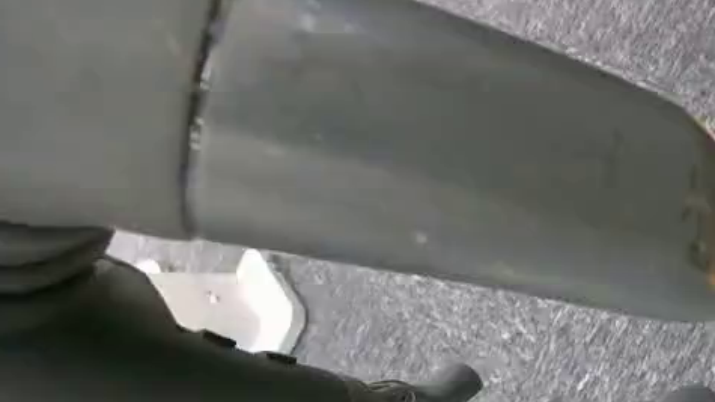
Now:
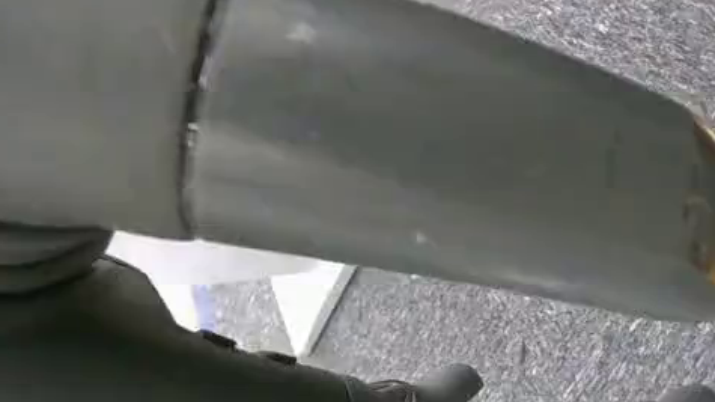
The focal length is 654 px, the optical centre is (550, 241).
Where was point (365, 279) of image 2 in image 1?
hidden
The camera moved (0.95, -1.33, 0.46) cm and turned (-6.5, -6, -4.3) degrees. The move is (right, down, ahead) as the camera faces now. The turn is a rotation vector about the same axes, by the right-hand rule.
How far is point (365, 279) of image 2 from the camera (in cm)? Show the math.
In image 1: hidden, so can't triangulate
Depth ≈ 118.9 cm
